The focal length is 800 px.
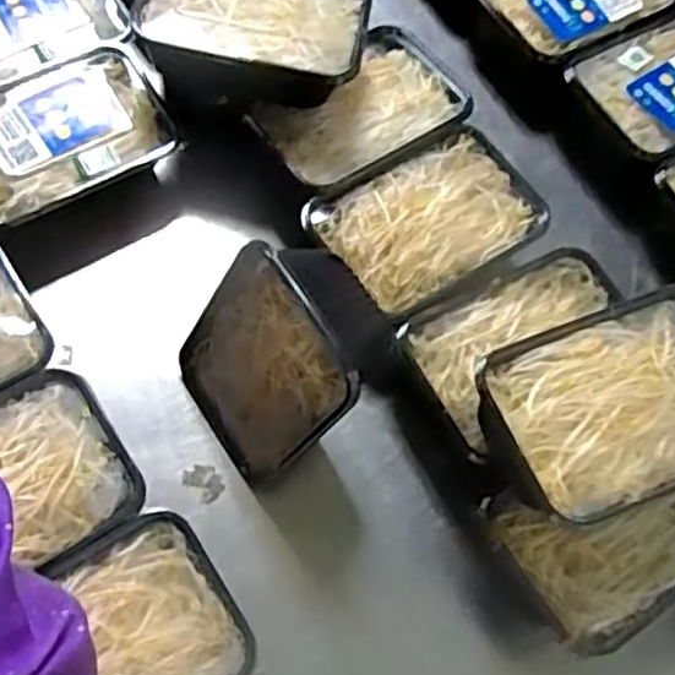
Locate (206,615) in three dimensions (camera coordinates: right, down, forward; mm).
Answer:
(-86, 179, 512)

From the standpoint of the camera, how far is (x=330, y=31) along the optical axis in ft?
2.002

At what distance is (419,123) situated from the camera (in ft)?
2.221

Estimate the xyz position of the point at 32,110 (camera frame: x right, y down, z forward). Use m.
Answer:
(-0.245, -0.183, 0.606)

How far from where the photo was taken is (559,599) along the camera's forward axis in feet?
1.875

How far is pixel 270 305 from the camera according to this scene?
50.7 centimetres

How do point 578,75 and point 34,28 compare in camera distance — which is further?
point 578,75

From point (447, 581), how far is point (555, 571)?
0.267 ft

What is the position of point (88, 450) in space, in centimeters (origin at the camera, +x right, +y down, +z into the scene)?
(-17.1, 7.7, 52.8)

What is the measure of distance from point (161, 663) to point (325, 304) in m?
0.244

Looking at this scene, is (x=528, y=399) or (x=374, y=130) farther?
(x=374, y=130)

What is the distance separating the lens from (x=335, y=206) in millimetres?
641

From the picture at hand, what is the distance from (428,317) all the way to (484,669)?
0.256 m

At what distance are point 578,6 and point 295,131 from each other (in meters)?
0.310

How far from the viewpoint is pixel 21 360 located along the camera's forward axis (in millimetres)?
542

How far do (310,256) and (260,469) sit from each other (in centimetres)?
16.9

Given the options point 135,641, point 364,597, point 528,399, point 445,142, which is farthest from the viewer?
point 445,142

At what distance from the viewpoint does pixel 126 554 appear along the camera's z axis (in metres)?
0.510

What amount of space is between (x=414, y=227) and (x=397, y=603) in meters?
0.284

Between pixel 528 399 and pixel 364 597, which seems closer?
pixel 528 399

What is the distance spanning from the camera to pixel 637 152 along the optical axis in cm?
73.1

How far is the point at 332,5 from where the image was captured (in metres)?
0.626

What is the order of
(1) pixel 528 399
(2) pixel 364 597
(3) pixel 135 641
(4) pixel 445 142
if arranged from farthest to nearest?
(4) pixel 445 142 → (2) pixel 364 597 → (1) pixel 528 399 → (3) pixel 135 641
